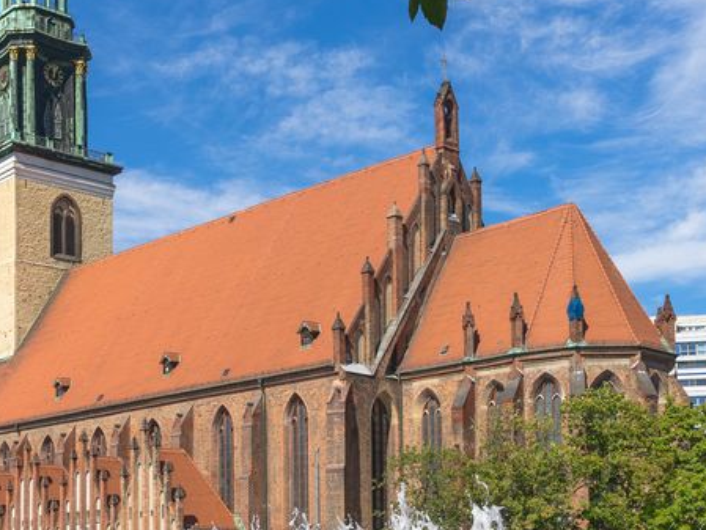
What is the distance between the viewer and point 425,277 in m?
53.1

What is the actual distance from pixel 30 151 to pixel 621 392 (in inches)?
1453

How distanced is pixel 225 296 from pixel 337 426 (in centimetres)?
1247

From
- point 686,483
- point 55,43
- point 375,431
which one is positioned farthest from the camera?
point 55,43

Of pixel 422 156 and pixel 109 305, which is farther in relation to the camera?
pixel 109 305

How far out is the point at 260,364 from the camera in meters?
53.0

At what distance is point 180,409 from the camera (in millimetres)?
55645

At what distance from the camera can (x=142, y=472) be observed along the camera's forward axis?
166ft

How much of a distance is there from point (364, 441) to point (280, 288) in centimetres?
904

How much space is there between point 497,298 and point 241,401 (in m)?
10.4

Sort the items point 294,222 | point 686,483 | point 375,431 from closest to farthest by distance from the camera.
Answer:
point 686,483 < point 375,431 < point 294,222

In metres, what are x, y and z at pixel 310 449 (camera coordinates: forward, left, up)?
(50.39, 1.51, -6.50)

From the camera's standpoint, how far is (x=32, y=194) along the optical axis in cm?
7170

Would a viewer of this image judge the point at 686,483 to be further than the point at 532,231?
No

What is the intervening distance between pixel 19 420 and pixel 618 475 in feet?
103

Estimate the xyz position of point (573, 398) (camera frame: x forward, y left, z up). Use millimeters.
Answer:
(44686, -6709, -4110)

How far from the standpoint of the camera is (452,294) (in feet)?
171

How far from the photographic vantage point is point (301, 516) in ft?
163

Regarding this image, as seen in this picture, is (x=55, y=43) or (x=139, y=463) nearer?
(x=139, y=463)

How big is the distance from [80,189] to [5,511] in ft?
66.7

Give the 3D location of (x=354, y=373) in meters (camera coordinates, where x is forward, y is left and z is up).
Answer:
(49.60, -0.04, -3.76)

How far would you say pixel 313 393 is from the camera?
1987 inches

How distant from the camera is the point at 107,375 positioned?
60934 mm
